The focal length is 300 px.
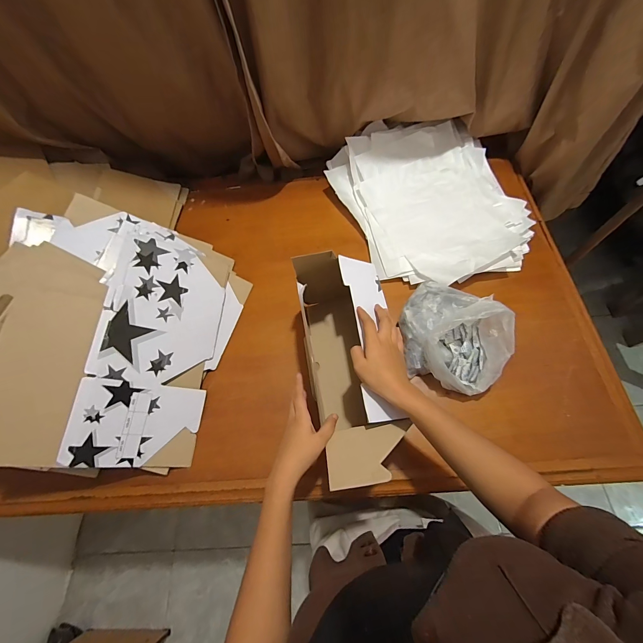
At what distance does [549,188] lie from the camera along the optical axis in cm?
76.1

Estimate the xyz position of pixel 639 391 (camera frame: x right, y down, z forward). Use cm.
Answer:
(118.3, 26.1, 113.2)

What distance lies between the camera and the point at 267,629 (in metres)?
0.323

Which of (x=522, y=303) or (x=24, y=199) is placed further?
(x=24, y=199)

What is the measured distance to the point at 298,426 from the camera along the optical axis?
44.3cm

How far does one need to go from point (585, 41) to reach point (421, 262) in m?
0.465

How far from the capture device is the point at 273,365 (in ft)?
2.070

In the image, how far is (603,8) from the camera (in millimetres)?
503

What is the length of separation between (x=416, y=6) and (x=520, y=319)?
0.586 meters

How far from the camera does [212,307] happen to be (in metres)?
0.645

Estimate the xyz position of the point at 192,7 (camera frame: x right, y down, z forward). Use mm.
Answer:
(-224, -546, 530)

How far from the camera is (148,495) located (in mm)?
545

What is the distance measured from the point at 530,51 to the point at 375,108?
1.028 ft

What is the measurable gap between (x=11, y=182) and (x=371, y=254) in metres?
0.855

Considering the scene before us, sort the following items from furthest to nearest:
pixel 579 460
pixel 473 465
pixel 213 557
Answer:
1. pixel 213 557
2. pixel 579 460
3. pixel 473 465

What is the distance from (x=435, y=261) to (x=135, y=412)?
0.655 m

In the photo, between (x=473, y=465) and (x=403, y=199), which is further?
(x=403, y=199)

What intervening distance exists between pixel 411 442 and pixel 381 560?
0.272 meters

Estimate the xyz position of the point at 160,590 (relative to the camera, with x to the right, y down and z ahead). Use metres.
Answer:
(-0.559, 0.934, 1.056)

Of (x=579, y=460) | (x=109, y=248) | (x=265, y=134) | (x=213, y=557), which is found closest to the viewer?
(x=579, y=460)

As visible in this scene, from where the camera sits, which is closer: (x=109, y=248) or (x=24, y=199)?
(x=109, y=248)

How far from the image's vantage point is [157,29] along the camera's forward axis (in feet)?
1.853

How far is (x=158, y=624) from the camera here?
102.0cm
